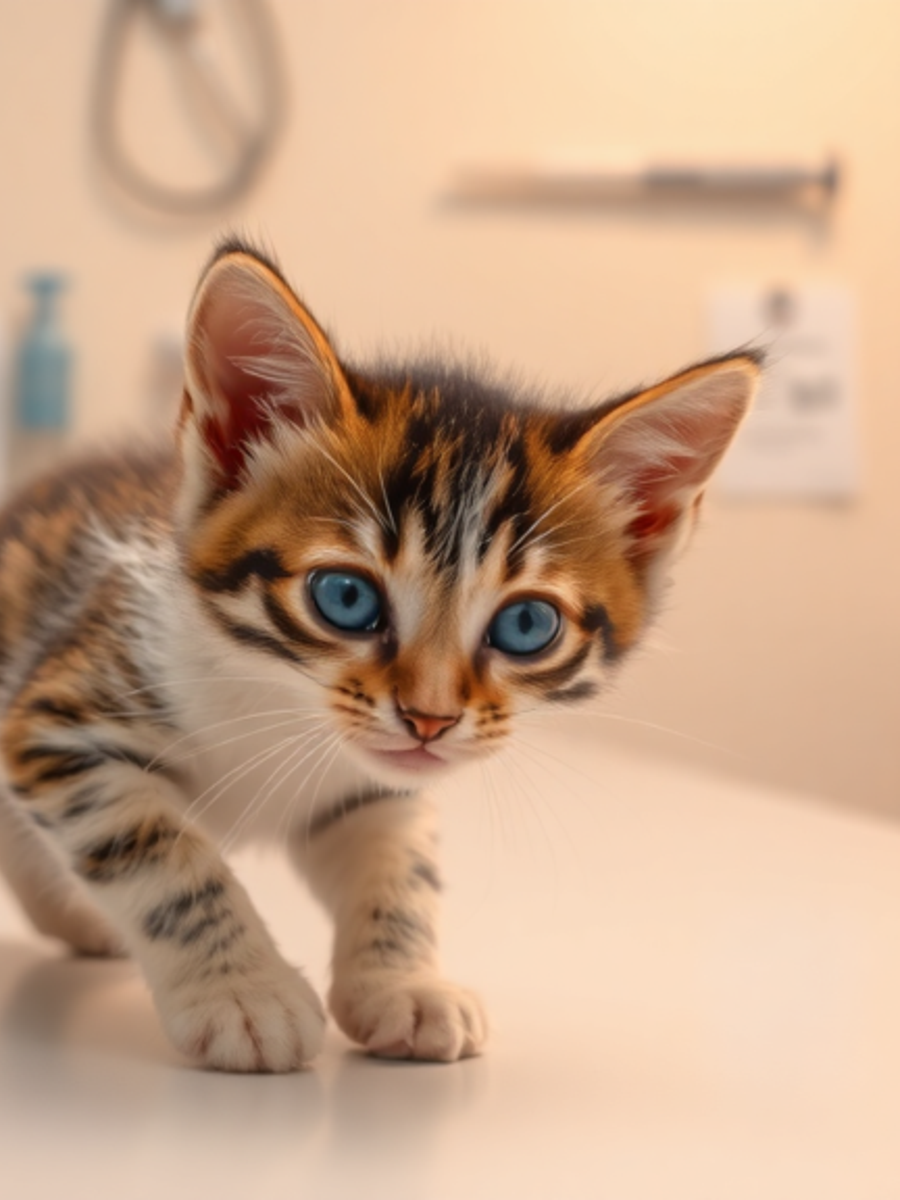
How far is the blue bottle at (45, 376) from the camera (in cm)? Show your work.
Edge pixels: (44, 269), (34, 473)
Real size ≈ 30.8 cm
Size in pixels = √((44 − 34)² + (473 − 269)²) = 204 px
Focal length ≈ 1590 px
Depth = focal length × real size / size in pixels = 1590 × 30.8 / 204 = 240.1 cm
